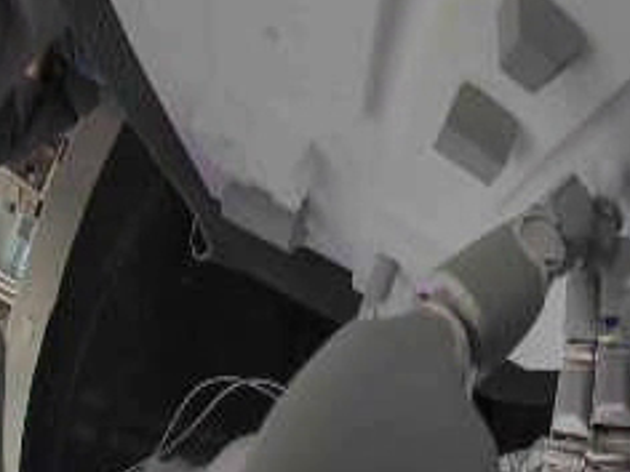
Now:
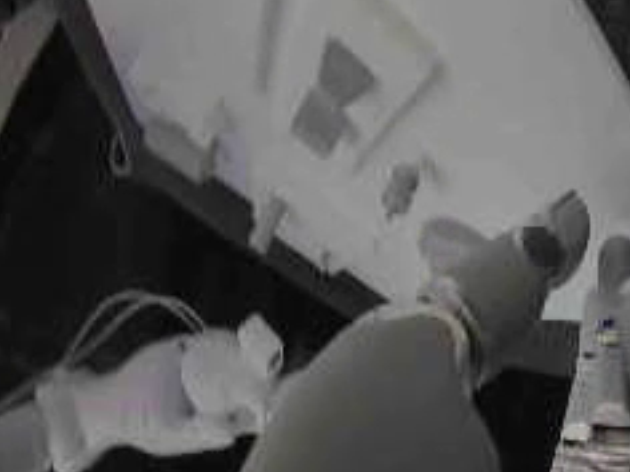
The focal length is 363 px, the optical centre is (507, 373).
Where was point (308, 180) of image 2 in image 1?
[432, 231]
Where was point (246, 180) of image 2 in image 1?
[348, 245]
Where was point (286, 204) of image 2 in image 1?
[400, 266]
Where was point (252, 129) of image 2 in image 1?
[355, 178]
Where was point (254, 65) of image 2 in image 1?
[365, 72]
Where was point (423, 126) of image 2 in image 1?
out of view
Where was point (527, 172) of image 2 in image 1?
out of view
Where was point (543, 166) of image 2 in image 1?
out of view
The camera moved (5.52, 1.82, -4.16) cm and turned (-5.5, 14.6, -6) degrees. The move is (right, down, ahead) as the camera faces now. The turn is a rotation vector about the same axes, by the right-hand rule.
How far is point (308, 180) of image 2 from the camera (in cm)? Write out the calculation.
Same point in image 1: (432, 231)
Lens distortion: too large to triangulate
Depth by eye ≈ 21.4 cm
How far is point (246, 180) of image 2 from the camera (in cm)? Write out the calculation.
Same point in image 1: (348, 245)
Lens distortion: too large to triangulate
Depth by eye ≈ 26.4 cm
